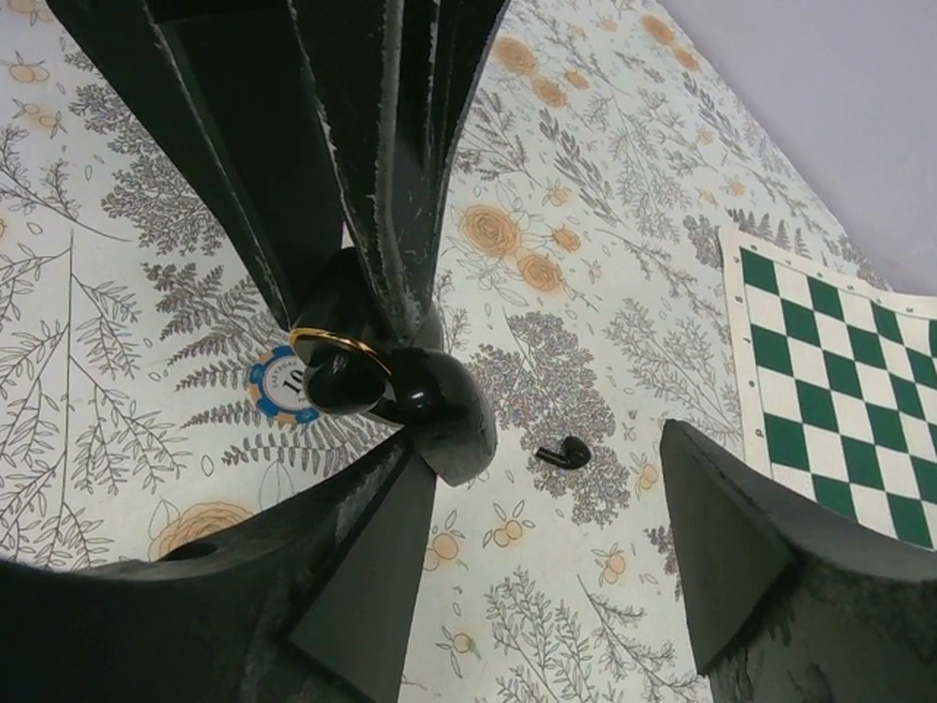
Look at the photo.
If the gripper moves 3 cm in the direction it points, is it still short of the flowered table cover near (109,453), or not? yes
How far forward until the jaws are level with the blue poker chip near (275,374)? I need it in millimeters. 103 mm
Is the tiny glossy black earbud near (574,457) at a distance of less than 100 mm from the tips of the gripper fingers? no
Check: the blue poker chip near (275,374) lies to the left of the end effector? yes
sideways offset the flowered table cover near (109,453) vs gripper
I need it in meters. 0.178 m left
